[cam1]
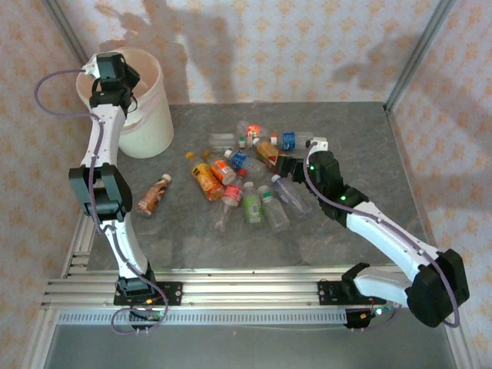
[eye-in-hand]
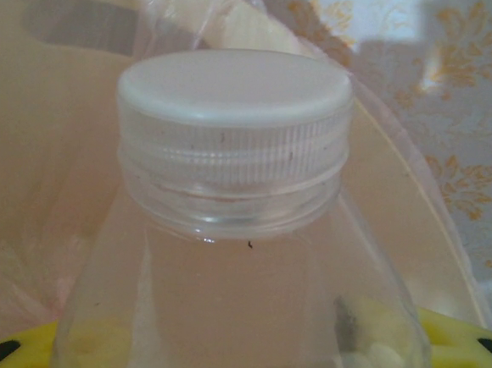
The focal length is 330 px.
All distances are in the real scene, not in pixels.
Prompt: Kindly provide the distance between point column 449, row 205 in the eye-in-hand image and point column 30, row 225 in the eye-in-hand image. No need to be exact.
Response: 28 centimetres

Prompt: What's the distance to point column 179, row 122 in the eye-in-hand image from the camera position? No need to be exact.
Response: 10 centimetres

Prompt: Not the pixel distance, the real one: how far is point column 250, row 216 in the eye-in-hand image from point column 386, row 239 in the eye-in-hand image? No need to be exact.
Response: 9 centimetres

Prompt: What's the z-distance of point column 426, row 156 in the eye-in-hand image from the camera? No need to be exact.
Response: 24 centimetres

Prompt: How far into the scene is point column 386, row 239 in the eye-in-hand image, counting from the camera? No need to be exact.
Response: 17 centimetres

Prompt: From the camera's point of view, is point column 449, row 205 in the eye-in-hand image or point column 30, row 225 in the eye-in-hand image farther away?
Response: Point column 449, row 205 in the eye-in-hand image

